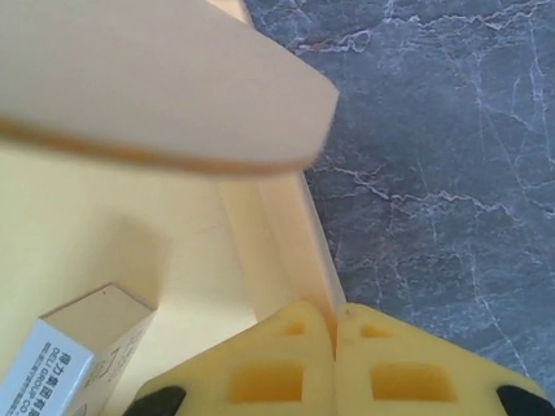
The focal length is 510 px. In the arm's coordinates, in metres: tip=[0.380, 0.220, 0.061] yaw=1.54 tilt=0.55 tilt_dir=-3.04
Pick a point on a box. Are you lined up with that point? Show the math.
Box: pixel (62, 377)
Spot straight below the gripper: (354, 281)
Gap right in the image ≈ -0.059 m
Gap up in the image ≈ -0.013 m
Image right, in the arm's axes = (cos(yaw), sin(yaw)) = (cos(1.54), sin(1.54)) = (0.031, 1.000)
Image up, in the arm's axes = (-sin(yaw), cos(yaw)) = (-1.000, 0.031)
Move = gap right × image right + gap up × image up = -0.059 × (0.031, 1.000) + (-0.013) × (-1.000, 0.031) = (0.011, -0.059) m
Goal = tip + move = (0.380, 0.220) + (0.011, -0.059) = (0.391, 0.161) m
Length of the move = √(0.011² + (-0.059)²) = 0.060 m
Lined up (within 0.02 m)? 0.060 ≥ 0.02, so no
